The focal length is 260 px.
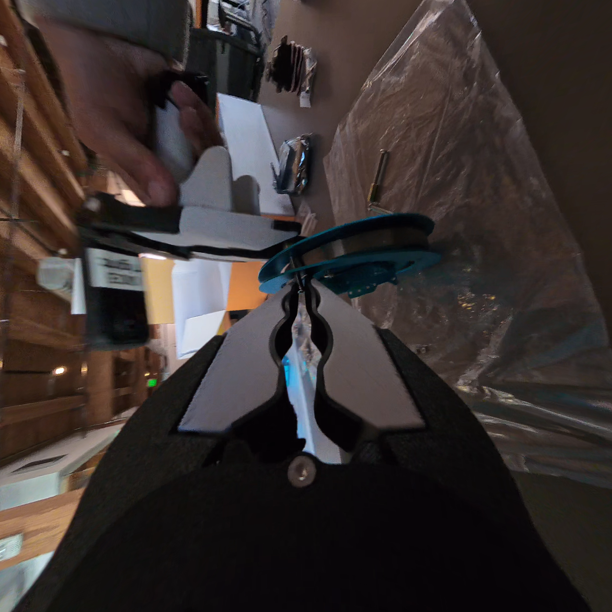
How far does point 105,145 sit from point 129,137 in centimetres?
1.4

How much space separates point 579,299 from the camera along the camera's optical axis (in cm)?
11.5

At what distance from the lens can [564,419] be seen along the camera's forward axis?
12.2cm

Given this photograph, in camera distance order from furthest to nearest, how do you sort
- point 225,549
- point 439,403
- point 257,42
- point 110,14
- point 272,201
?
point 257,42 > point 272,201 > point 110,14 > point 439,403 > point 225,549

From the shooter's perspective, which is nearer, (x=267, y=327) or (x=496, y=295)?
(x=267, y=327)

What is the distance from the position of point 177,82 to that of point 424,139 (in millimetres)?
169

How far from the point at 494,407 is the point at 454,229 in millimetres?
111

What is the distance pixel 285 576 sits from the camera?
3.9 centimetres

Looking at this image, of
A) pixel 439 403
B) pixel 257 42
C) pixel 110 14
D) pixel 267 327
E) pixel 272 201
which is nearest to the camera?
pixel 439 403

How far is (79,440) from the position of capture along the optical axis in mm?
4511

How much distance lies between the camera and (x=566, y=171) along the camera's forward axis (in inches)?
4.59

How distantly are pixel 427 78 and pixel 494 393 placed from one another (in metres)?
0.211

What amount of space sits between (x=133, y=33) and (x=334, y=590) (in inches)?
9.85

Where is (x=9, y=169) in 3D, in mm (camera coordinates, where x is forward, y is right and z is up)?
(3784, -4371, 2013)

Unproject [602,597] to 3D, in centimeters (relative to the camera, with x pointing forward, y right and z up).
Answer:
(11.4, 13.2, -13.0)

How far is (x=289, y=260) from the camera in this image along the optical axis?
14.2 centimetres

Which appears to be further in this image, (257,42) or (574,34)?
(257,42)

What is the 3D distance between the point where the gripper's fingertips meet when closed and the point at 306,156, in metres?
0.252

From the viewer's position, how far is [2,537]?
170.3cm

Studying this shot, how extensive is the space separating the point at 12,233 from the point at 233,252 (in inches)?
200.99

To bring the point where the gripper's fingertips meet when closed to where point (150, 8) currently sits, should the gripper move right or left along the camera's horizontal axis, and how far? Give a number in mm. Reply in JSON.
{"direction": "left", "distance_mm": 89}

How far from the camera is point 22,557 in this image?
1709 mm

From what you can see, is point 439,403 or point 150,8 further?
point 150,8

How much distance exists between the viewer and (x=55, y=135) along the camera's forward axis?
16.163ft

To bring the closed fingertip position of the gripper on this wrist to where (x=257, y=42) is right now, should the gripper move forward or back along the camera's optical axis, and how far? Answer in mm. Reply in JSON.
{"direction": "forward", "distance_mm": 1609}

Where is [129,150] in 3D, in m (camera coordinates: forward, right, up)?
(0.149, -0.102, 0.090)

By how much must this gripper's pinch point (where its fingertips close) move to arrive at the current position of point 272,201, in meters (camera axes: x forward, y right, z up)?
(0.242, -0.051, 0.146)
